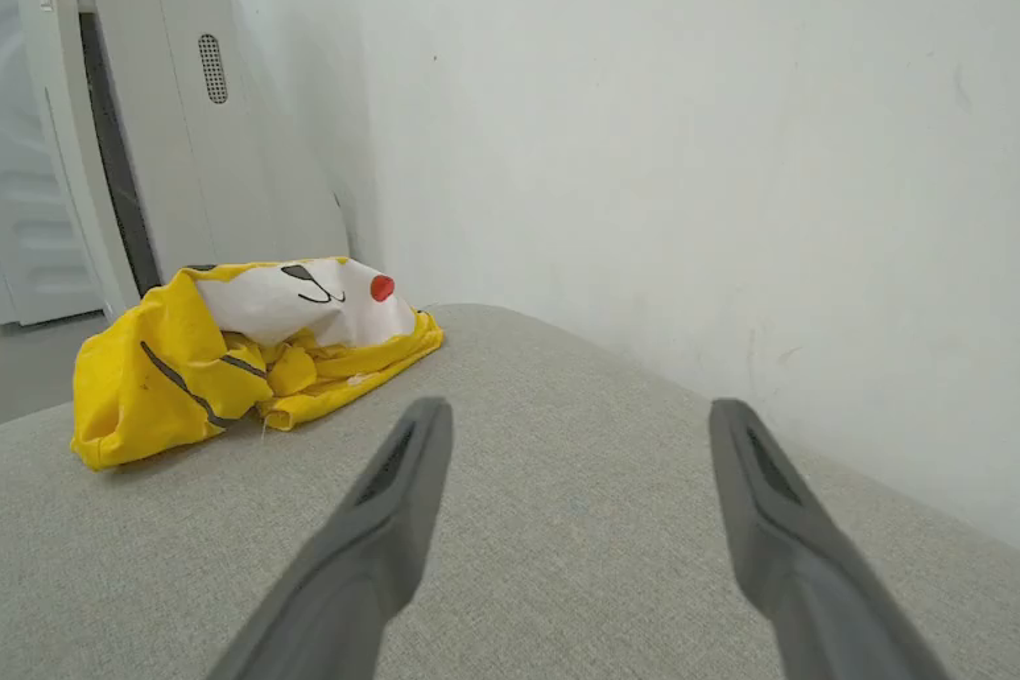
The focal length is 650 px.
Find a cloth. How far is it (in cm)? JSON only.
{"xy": [275, 338], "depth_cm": 41.0}
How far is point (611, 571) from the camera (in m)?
0.296
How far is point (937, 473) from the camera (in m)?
0.506
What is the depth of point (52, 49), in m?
0.760
